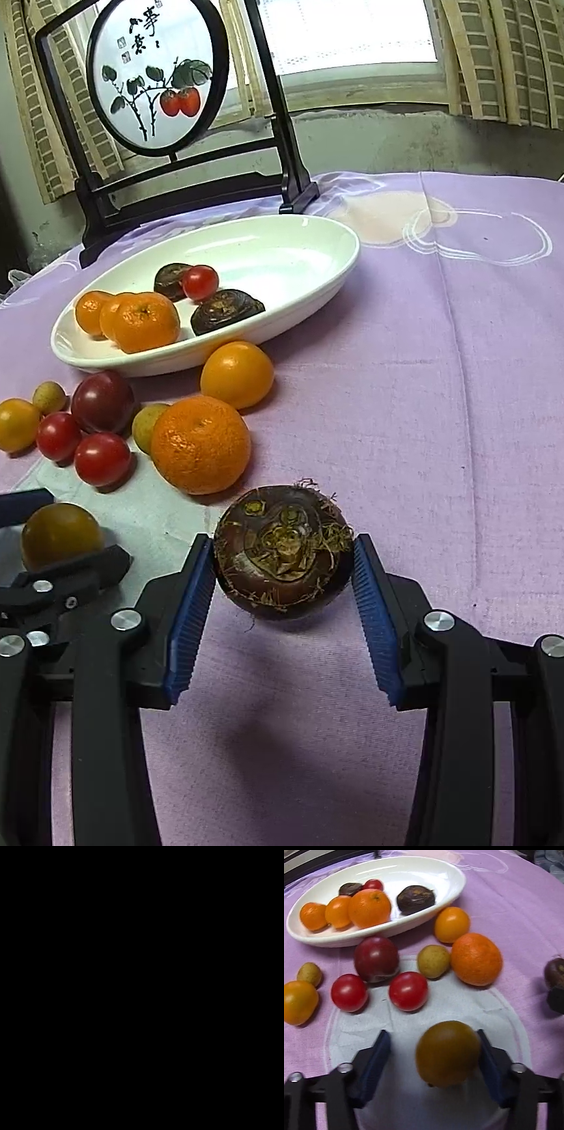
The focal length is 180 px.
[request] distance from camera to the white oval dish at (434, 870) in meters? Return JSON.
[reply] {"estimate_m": 0.250}
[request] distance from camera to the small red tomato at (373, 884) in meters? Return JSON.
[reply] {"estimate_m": 0.204}
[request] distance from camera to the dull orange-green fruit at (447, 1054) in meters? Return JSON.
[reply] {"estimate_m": 0.088}
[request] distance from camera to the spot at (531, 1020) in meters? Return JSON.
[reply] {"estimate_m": 0.125}
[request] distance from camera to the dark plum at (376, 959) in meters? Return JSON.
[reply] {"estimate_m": 0.128}
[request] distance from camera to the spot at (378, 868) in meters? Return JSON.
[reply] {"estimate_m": 0.272}
